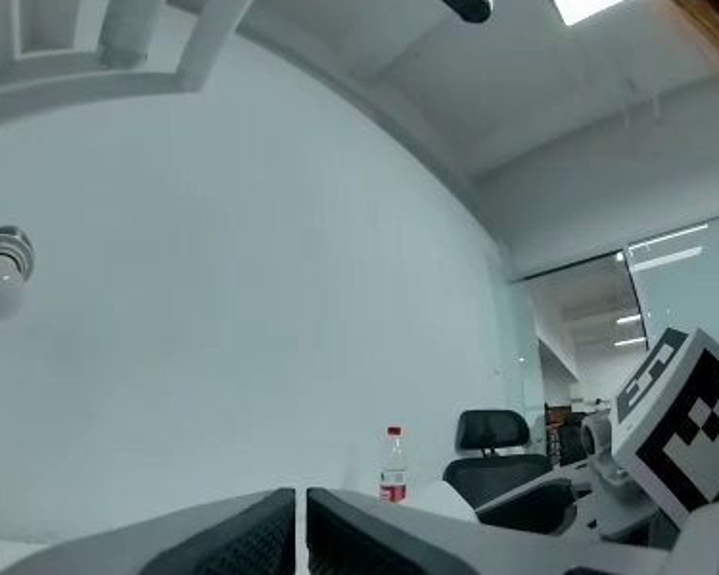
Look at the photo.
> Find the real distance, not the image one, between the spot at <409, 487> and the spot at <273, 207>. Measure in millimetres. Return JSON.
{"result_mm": 978}
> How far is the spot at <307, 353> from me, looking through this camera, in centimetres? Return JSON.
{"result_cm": 70.3}
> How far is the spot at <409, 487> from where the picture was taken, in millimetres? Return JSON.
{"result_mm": 827}
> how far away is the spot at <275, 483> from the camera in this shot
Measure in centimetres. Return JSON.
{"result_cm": 51.6}
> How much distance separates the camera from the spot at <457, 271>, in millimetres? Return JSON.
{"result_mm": 1611}
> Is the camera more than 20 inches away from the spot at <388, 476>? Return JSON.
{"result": true}
